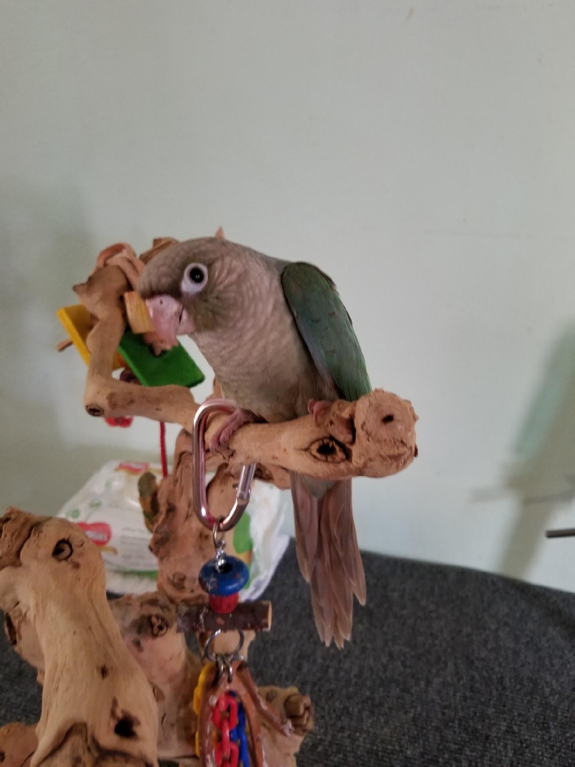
- How wide do my fingers need to spread to hold the silver carabiner (millimetres)? Digits only.
= 31
- How wide do my fingers need to spread to hold the green wooden block @ (160,364) (millimetres)? Digits only.
= 33
- Estimate the real-world distance between the wooden slat toy @ (81,331) and the yellow plastic link @ (201,694). (in millimetres) Digits only.
= 232
- How much distance separates the camera from the wooden slat toy @ (81,331) (millimetres)? Digits only.
= 386
